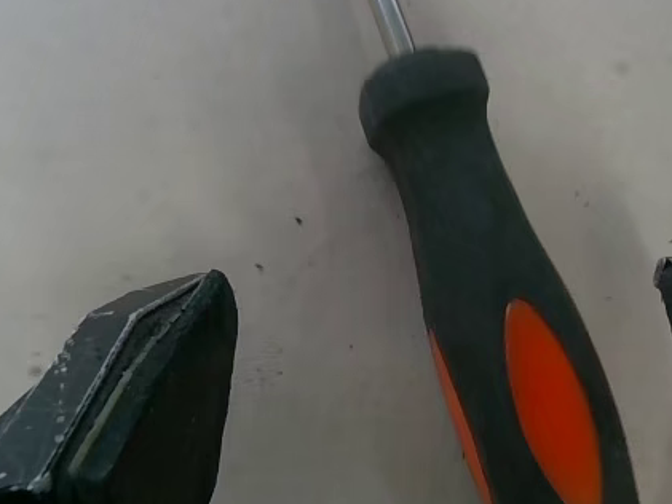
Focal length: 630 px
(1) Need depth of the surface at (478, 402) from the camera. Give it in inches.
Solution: 3.8 in
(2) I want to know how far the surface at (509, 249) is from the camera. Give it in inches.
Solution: 3.9 in
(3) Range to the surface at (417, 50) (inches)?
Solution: 4.5 in
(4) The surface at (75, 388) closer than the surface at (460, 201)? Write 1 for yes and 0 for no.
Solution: 1
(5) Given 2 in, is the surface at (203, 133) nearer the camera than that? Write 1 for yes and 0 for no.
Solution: 0
